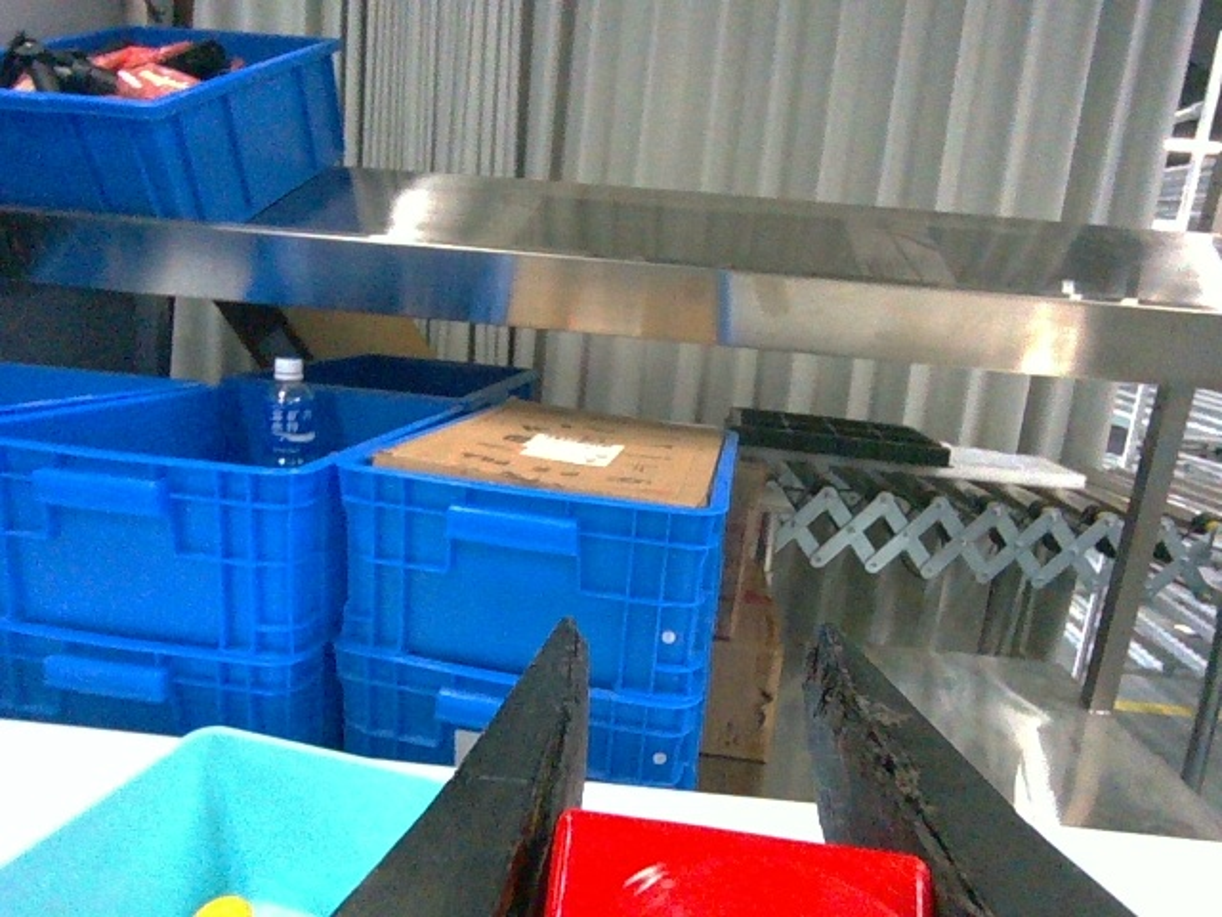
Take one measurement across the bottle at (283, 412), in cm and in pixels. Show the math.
True size: about 5.3 cm
Edges: (266, 413), (313, 411)
Size in pixels = sqrt((313 - 266)^2 + (413 - 411)^2) = 47 px
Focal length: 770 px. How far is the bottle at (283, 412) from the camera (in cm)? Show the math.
Depth = focal length * true size / size in pixels = 770 * 5.3 / 47 = 86.8 cm
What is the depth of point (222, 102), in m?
0.880
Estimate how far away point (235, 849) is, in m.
0.435
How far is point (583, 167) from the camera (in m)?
1.908
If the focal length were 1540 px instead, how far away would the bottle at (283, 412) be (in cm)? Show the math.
Depth = focal length * true size / size in pixels = 1540 * 5.3 / 47 = 173.7 cm
